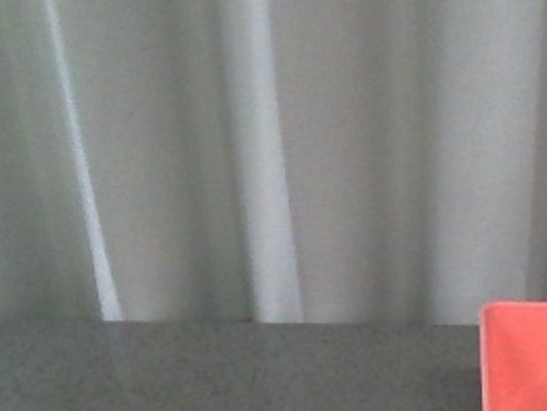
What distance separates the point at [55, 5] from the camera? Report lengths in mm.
roughly 656 mm

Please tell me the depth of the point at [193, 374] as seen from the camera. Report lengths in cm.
roughly 69 cm

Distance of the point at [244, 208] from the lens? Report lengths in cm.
roughly 74 cm

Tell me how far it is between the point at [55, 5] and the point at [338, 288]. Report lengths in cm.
roughly 31 cm

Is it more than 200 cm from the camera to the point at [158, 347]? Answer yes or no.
no

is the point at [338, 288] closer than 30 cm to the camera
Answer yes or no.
no

